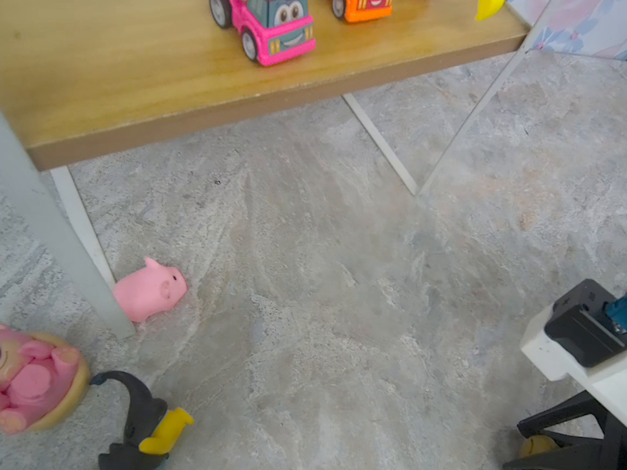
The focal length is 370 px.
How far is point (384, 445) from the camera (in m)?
0.27
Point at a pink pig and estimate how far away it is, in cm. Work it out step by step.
Location: (150, 294)
Edge pixels: (134, 272), (168, 310)
Apparent size = sqrt((168 - 134)**2 + (310 - 272)**2) = 51 px
Real size ~ 3.3 cm
Depth = focal length * real size / apparent size = 370 * 3.3 / 51 = 23.9 cm
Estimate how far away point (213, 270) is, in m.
0.29
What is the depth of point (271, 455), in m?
0.25
